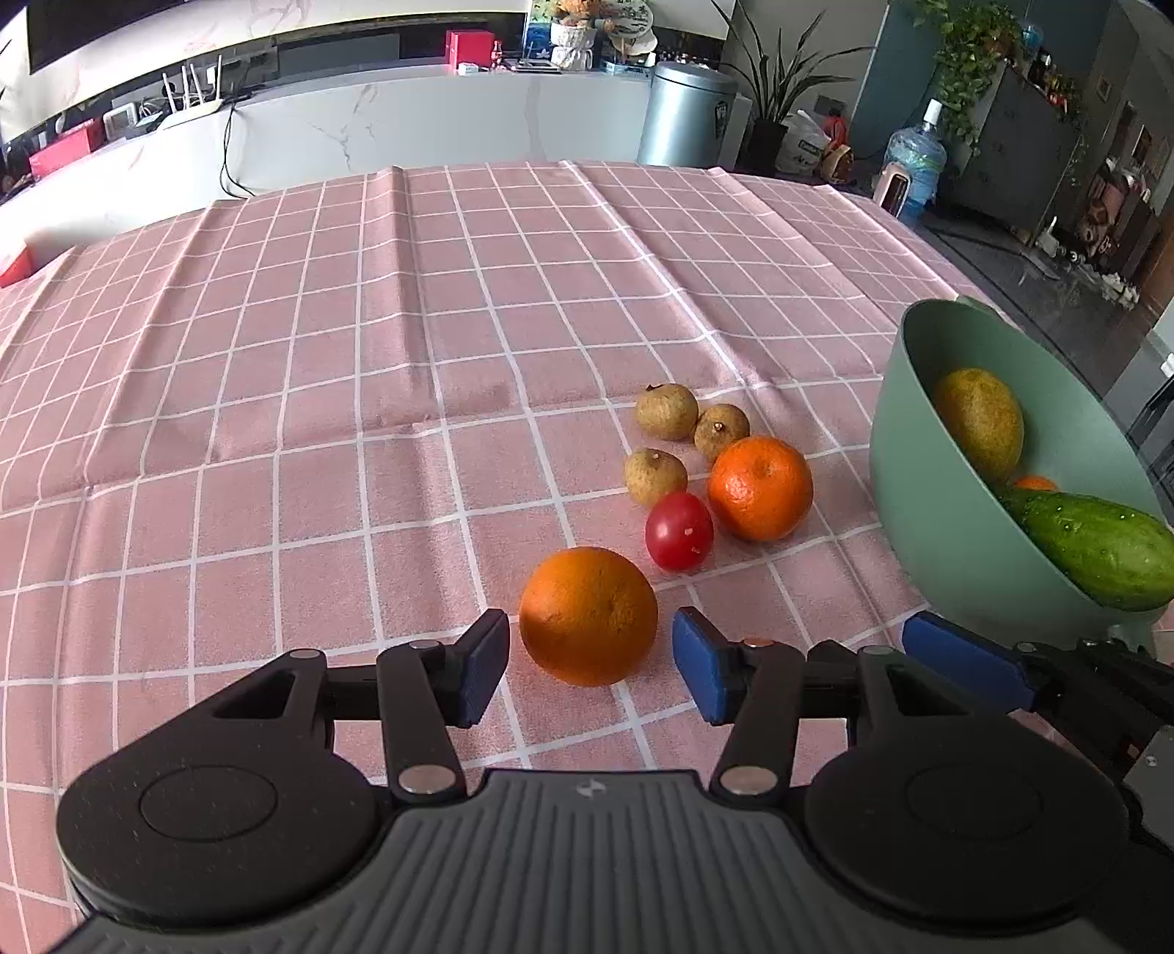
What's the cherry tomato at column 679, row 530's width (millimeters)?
I'd put it at 26 mm.
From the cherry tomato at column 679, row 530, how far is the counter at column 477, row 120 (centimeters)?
Roughly 158.3 cm.
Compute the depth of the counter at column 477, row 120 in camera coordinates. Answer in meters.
1.295 m from the camera.
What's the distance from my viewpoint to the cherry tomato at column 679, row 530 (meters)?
I'd estimate 0.193 m.
